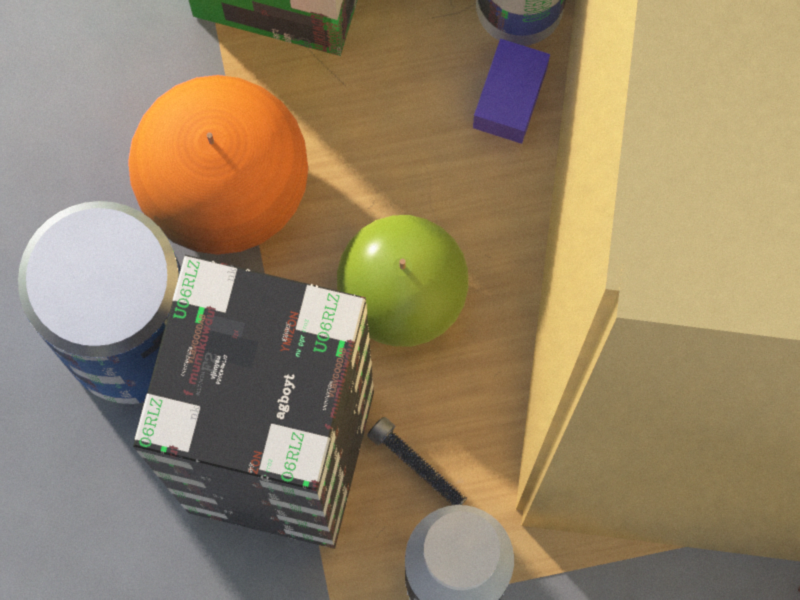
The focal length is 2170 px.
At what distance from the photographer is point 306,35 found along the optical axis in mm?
1020

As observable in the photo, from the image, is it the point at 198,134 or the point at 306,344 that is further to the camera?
the point at 198,134

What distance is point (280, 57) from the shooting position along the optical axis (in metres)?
1.037

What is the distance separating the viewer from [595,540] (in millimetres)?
987

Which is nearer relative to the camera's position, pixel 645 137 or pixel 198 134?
pixel 645 137

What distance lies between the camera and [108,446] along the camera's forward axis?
99.8cm

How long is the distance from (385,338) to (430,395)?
45 mm

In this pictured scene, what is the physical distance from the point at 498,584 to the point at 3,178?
1.051 feet

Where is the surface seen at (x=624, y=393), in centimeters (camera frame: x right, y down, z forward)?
(6.6, 2.8, 63.8)

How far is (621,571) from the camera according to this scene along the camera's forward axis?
0.985 m

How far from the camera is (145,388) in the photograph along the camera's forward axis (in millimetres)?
968

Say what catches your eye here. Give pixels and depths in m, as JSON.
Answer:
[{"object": "bottle", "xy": [458, 556], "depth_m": 0.851}, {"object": "can", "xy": [101, 295], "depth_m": 0.888}]

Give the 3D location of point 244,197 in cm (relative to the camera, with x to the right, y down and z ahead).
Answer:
(-6.8, -4.5, 95.3)

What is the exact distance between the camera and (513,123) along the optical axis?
3.308ft

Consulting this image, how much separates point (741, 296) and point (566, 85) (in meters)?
0.489

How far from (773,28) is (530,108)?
0.455 m

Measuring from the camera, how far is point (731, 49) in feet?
1.822

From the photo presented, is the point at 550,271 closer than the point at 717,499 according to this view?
No
